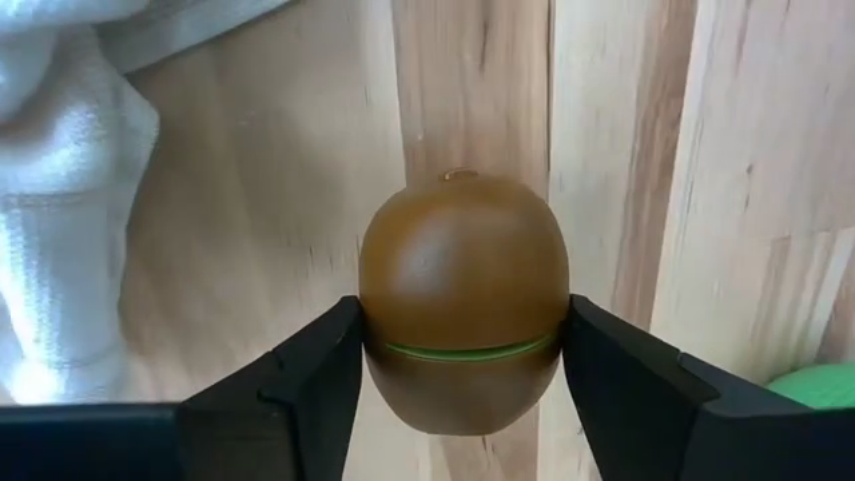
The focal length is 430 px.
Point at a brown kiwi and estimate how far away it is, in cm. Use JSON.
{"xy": [462, 314], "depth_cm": 8.8}
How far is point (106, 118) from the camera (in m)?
0.085
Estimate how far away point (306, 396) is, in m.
0.065
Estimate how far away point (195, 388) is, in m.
0.133
